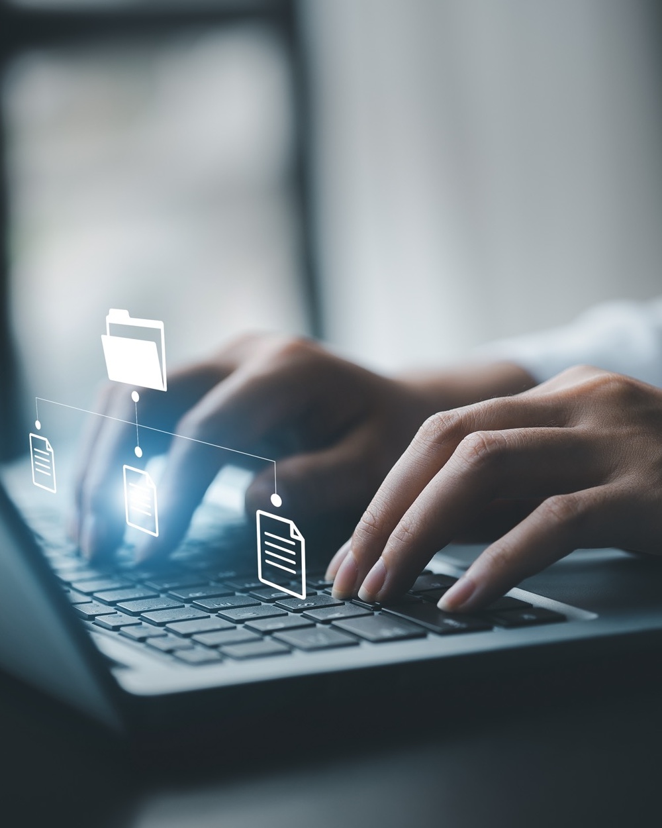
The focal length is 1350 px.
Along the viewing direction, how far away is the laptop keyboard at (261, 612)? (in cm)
Around 48.2cm.

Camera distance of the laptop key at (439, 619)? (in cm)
The depth is 46.0cm.

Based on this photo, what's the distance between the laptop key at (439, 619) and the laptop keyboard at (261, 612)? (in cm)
Around 6.5cm.

